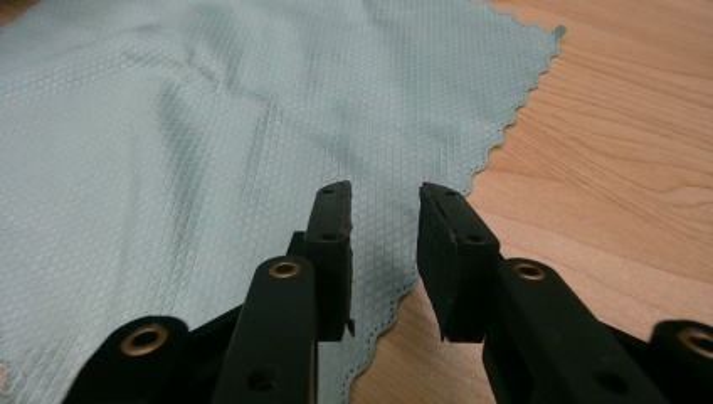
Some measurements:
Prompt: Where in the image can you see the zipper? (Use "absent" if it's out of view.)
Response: absent

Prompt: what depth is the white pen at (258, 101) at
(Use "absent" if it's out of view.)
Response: absent

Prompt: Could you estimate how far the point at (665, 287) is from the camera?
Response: approx. 11.7 cm

